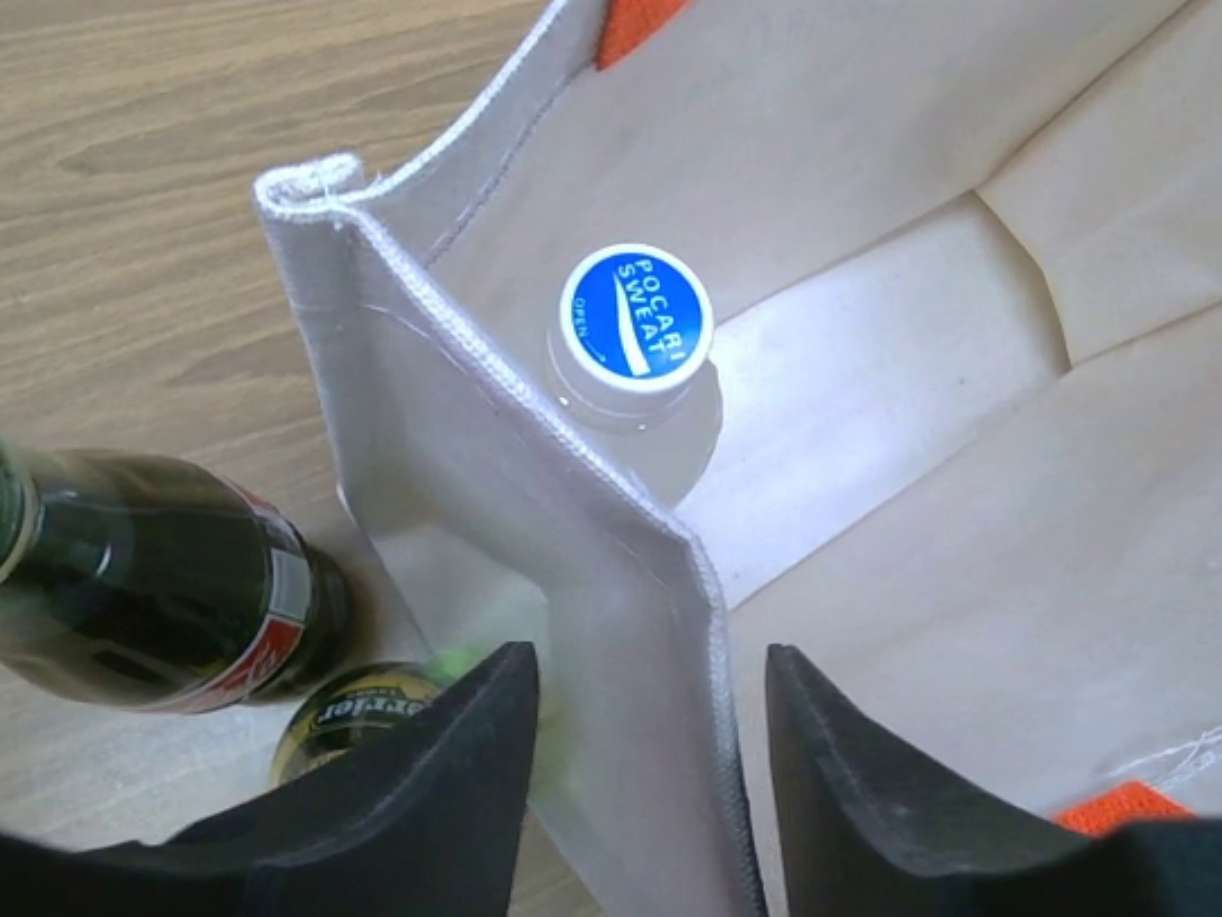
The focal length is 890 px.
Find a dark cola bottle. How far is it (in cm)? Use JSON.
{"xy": [127, 581], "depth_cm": 15.1}
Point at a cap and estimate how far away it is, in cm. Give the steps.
Pixel: (633, 315)
Opposite edges: (609, 413), (656, 248)
Size in the image = √((656 − 609)² + (413 − 248)²) = 172 px
Actual size ≈ 3.2 cm
Distance = focal length × actual size ÷ size in the image = 890 × 3.2 ÷ 172 = 16.6 cm
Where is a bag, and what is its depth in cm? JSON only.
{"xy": [1051, 265], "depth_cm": 39.4}
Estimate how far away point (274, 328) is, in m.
0.347
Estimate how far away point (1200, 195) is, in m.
0.318
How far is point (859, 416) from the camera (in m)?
0.403
